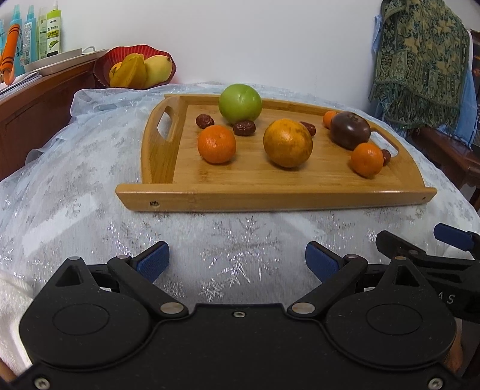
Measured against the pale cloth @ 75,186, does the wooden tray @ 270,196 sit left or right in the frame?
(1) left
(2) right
(2)

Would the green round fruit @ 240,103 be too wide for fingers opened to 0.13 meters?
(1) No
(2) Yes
(1)

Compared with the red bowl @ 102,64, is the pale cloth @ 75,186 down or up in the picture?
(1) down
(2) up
(1)

